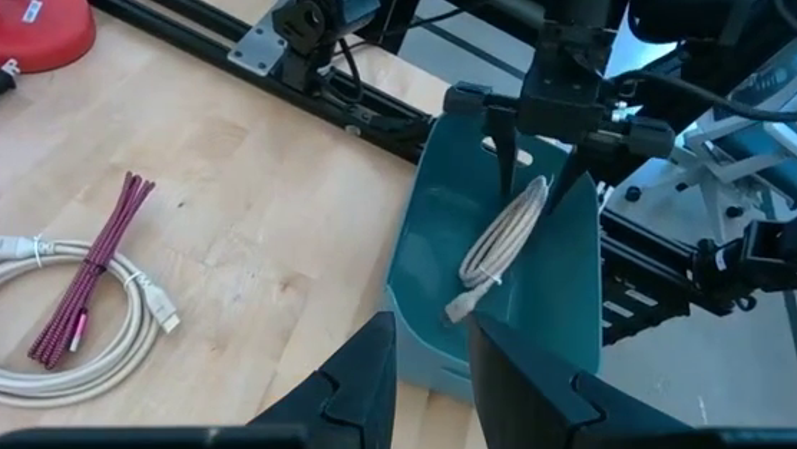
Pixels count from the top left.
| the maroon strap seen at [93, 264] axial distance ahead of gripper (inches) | 9.9 |
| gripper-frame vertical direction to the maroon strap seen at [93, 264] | down |
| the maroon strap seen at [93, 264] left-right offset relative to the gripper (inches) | left by 9.8 |
